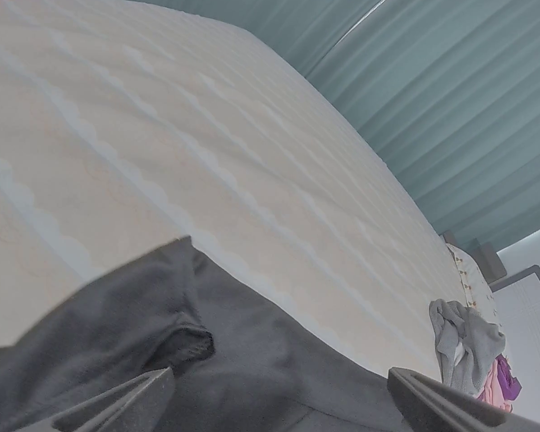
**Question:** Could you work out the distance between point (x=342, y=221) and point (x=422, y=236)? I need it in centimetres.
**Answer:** 58.4 cm

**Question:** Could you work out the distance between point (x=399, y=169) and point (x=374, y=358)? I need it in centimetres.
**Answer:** 138.0 cm

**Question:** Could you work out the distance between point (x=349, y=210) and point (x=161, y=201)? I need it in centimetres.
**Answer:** 31.2 cm

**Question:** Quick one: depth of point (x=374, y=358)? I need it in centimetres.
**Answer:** 21.9 cm

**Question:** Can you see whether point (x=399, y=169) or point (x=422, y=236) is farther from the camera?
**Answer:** Point (x=399, y=169)

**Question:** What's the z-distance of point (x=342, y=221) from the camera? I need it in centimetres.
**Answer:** 35.5 cm

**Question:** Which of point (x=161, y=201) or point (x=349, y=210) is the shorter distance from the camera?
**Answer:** Point (x=161, y=201)

